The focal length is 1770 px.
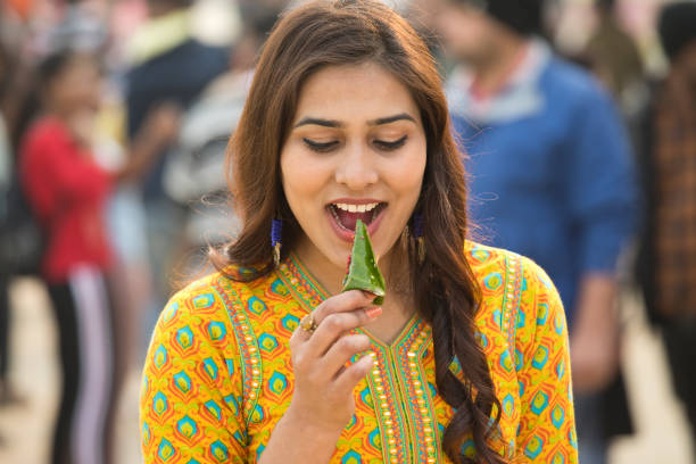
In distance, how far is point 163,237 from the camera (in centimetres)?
1180

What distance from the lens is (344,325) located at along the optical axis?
3.04m

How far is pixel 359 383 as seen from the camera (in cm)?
349

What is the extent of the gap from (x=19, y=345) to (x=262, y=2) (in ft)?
30.4

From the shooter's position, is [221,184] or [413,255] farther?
[221,184]

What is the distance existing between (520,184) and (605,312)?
2.09 ft

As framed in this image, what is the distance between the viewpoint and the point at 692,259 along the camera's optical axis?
304 inches

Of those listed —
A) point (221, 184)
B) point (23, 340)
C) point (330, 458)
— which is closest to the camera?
point (330, 458)

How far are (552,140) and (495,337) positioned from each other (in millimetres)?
3444

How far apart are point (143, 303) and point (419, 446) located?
8.29 metres

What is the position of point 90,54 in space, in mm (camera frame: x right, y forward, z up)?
(-1379, 9500, 953)

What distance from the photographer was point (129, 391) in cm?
1309

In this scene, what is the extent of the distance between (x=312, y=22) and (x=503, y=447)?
91cm

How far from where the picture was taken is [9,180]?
31.6 feet

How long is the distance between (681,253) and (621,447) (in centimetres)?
308

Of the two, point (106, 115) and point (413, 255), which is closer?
point (413, 255)

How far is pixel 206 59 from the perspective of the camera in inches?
463

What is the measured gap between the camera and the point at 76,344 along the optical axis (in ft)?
28.4

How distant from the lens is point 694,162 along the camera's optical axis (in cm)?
775

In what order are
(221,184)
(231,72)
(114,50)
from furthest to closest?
(114,50) → (231,72) → (221,184)

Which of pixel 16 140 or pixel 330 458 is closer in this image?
pixel 330 458

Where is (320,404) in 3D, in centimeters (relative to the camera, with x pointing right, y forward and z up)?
(-5, 314, -30)

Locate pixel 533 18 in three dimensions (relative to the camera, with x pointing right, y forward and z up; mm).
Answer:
(783, 7470, 898)
